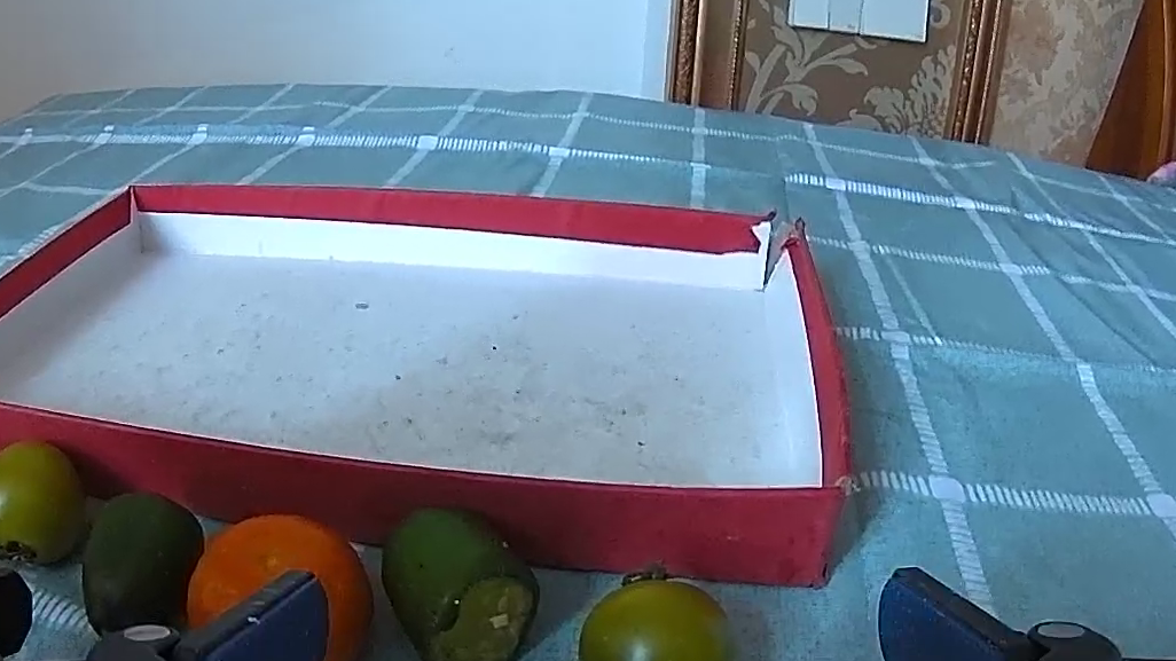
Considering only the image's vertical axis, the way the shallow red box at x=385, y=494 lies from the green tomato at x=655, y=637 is up.
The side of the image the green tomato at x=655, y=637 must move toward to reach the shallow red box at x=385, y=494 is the left.
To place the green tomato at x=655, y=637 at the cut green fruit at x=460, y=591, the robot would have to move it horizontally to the left in the image.
